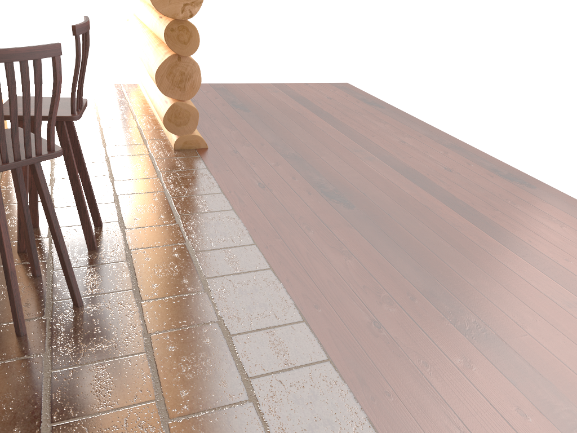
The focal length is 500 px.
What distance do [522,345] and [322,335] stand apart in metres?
1.06

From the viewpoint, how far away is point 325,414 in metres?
2.12

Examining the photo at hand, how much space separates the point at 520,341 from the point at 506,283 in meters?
0.57

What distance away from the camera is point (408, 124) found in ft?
20.3

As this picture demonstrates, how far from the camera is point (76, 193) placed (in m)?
2.94

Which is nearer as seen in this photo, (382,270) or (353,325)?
(353,325)

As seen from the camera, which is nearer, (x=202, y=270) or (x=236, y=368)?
(x=236, y=368)

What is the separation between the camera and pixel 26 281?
2767 millimetres

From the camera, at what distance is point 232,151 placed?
4.83 m

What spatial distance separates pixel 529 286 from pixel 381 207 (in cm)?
126

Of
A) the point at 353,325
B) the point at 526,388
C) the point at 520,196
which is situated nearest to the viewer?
the point at 526,388

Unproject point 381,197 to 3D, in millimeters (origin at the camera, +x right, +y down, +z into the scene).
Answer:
(772, -157, 4164)

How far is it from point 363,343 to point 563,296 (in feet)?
4.67

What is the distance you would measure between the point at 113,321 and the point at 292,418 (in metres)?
1.06

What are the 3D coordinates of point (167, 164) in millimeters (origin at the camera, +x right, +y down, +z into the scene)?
(-1068, -461, 4415)

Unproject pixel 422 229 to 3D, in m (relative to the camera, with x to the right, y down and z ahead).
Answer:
(0.99, 0.10, 3.71)

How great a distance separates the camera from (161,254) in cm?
312

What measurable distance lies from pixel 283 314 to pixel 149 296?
2.45 feet

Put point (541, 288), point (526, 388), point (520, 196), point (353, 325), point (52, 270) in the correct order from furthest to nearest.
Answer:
1. point (520, 196)
2. point (541, 288)
3. point (52, 270)
4. point (353, 325)
5. point (526, 388)

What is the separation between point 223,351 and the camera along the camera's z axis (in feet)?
7.90

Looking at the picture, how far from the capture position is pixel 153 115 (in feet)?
18.5

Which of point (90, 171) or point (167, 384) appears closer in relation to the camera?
point (167, 384)

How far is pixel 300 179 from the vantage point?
4370 mm
